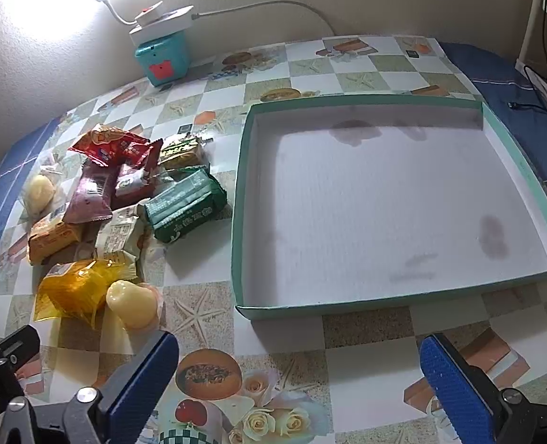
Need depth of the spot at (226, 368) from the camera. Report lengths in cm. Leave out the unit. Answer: 18.9
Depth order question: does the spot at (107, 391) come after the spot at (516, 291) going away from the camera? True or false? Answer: False
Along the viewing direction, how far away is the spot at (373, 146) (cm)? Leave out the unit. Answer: 28.4
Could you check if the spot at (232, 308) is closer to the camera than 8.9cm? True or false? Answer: False
